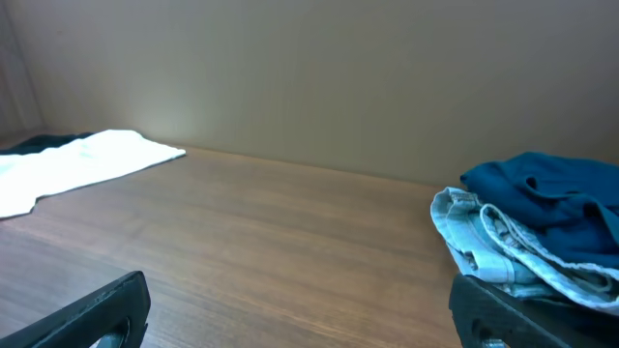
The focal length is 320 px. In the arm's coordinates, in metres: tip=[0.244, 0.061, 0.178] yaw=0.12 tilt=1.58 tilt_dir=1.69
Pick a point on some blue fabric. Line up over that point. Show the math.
Blue fabric: at (555, 192)
Spot straight below the gripper: below the picture
Offset right in the picture ~ 0.287 m
Offset up in the picture ~ 0.245 m
Picture right, in the arm's axes = (cos(yaw), sin(yaw)) = (cos(0.12), sin(0.12)) = (0.993, 0.120)
Picture up, in the arm's axes = (-sin(yaw), cos(yaw)) = (-0.120, 0.993)
Move = offset right * picture right + offset up * picture up = 0.287 * (0.993, 0.120) + 0.245 * (-0.120, 0.993) = (0.256, 0.278) m
New position = tip + move = (0.244, 0.061) + (0.256, 0.278) = (0.500, 0.339) m
Distance to move = sqrt(0.256**2 + 0.278**2) = 0.378 m
Lined up already (within 0.02 m)? 0.378 >= 0.02, so no
